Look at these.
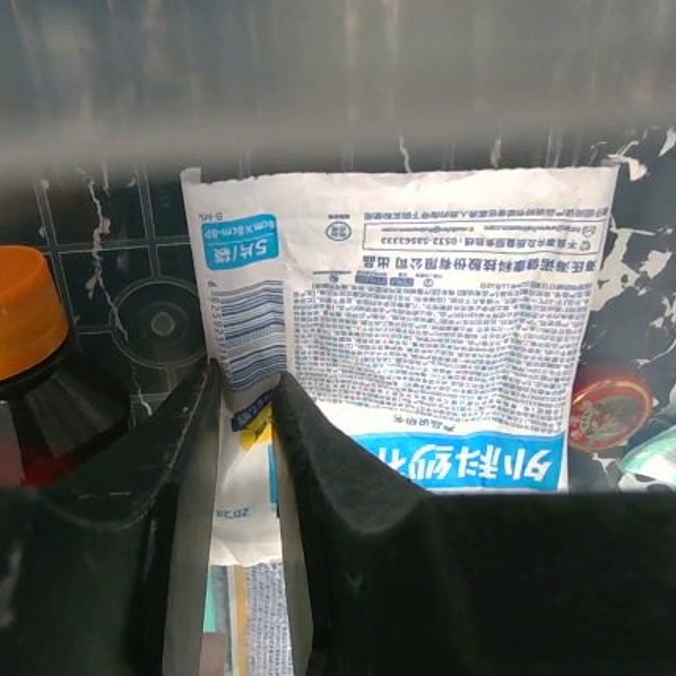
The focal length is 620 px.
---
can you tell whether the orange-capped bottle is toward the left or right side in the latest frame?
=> Left.
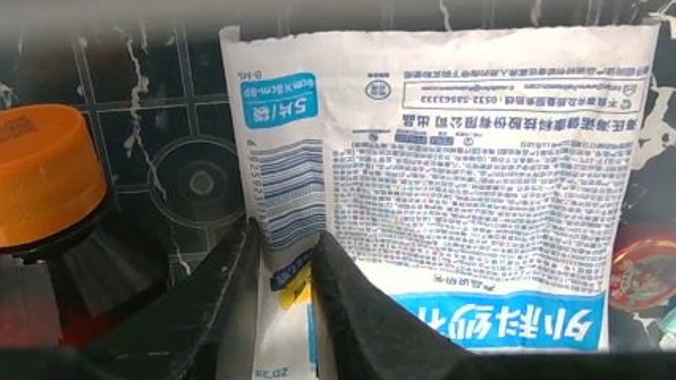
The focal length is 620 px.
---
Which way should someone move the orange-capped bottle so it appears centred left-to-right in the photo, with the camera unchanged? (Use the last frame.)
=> Right.
